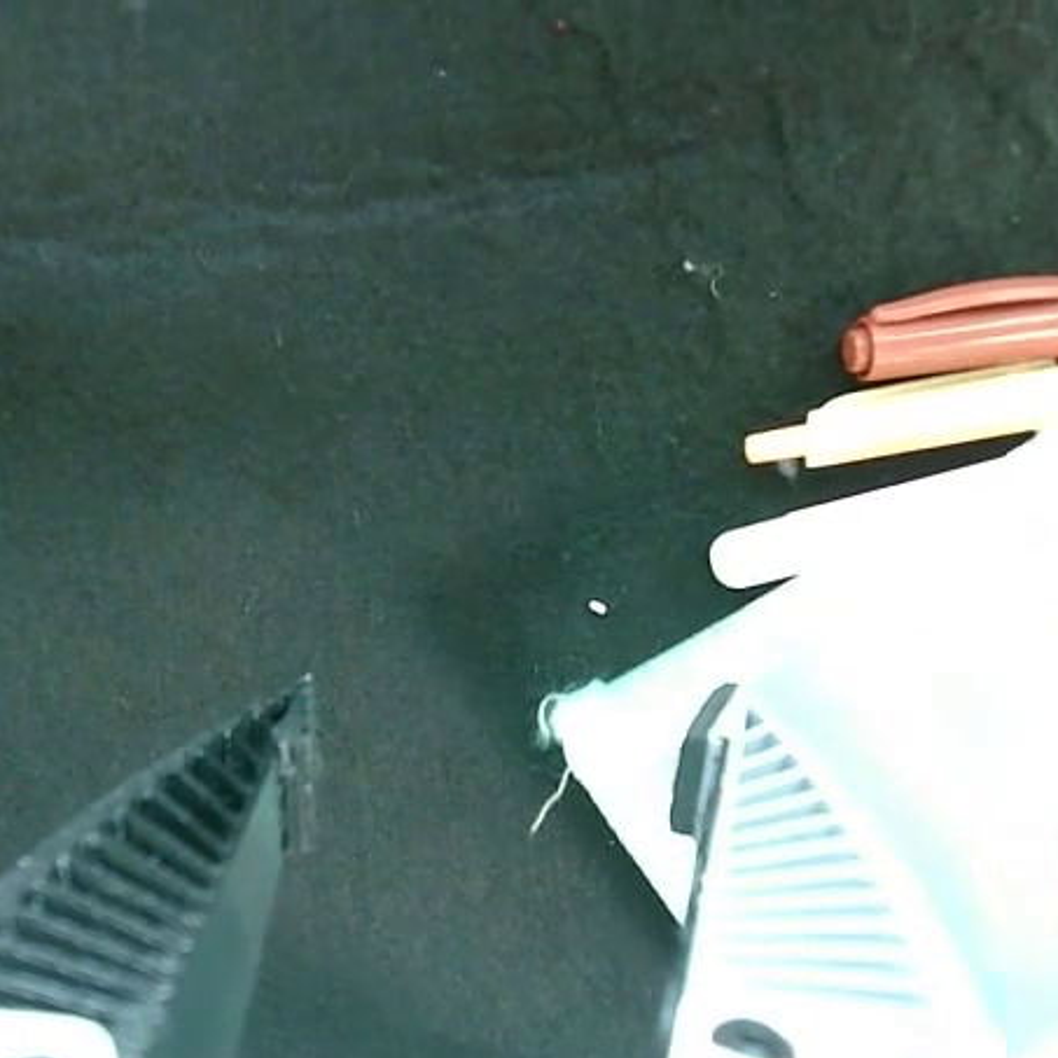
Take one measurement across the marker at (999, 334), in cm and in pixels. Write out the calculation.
Physical size: about 1.5 cm
Edge pixels: (992, 281), (1003, 364)
Apparent size = sqrt((1003 - 992)^2 + (364 - 281)^2) = 84 px
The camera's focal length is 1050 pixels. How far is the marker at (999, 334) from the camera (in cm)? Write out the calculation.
Depth = focal length * physical size / apparent size = 1050 * 1.5 / 84 = 18.8 cm
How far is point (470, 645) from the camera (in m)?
0.214
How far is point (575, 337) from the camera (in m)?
0.205
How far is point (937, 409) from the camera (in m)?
0.192
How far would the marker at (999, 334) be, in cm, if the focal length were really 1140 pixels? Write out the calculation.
Depth = focal length * physical size / apparent size = 1140 * 1.5 / 84 = 20.4 cm
